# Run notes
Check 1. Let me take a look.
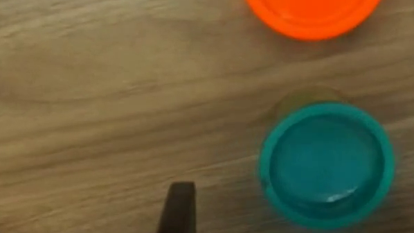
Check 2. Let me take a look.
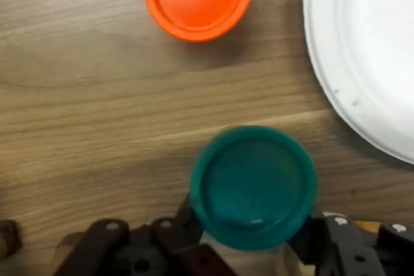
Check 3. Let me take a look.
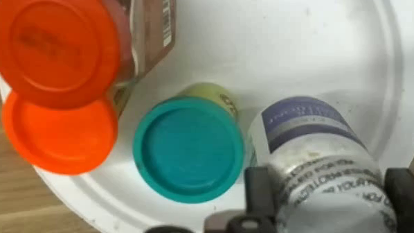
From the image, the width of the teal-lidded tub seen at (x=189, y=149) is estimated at 1.9 in.
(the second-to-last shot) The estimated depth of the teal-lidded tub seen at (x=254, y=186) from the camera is 5.6 in.
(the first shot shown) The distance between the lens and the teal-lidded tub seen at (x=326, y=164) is 8.6 in.
